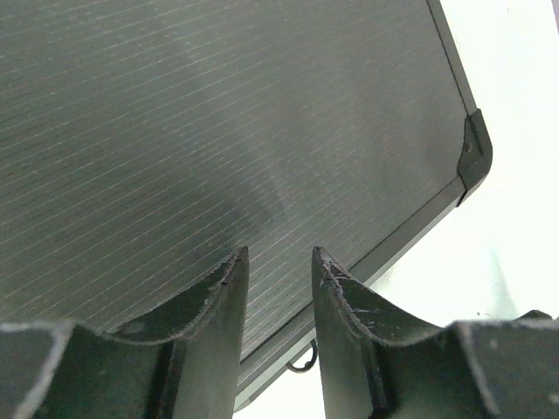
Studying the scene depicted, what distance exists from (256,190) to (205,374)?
90 millimetres

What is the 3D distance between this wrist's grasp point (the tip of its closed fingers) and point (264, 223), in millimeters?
15

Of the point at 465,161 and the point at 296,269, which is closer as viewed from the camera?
the point at 296,269

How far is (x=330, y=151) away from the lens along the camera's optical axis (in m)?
0.17

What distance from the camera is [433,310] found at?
357mm

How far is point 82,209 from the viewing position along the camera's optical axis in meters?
0.12

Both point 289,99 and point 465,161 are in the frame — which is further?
point 465,161

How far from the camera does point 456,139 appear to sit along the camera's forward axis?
0.714 feet

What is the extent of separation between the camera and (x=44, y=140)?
0.12 meters

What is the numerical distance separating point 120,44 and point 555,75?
55.4 centimetres

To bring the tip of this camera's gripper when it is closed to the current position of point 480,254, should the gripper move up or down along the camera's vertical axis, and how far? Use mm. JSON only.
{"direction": "down", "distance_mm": 28}

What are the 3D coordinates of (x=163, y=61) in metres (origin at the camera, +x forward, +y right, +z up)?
(0.137, -0.042, 0.054)

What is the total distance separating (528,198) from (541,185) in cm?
3.3

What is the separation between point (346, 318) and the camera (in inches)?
3.14

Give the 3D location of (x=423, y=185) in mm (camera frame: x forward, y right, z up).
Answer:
(202, 78, 13)

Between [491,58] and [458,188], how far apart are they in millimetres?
276

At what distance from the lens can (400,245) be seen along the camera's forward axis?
0.19 meters

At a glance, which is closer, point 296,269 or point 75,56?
point 75,56

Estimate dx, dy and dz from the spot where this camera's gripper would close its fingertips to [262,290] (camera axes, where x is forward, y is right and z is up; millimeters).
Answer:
(2, -6, -13)

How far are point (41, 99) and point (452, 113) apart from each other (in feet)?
0.66

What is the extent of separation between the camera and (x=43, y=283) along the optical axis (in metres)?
0.12

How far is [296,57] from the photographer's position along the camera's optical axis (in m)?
0.17

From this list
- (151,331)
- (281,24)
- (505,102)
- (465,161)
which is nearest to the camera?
(151,331)

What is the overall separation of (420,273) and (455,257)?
0.05 metres

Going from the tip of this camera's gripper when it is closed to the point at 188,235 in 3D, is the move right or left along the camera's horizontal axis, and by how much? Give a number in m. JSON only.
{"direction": "left", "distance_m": 0.032}

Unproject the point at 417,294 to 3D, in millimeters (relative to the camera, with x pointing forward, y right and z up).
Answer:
(346, 128, -79)

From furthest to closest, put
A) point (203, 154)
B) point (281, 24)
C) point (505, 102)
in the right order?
point (505, 102), point (281, 24), point (203, 154)
